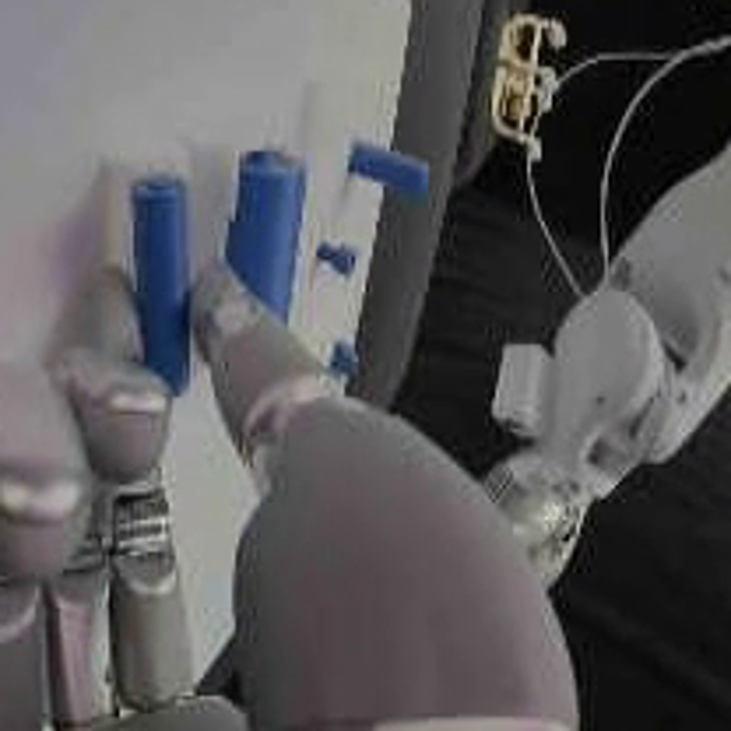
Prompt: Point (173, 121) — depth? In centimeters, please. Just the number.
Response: 12.3

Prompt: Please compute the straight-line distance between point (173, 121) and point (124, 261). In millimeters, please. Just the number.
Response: 36

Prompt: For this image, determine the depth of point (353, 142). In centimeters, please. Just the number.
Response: 25.4

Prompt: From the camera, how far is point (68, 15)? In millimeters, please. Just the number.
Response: 80

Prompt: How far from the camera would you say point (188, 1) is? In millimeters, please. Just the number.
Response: 115

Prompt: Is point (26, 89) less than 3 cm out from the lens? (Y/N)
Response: N

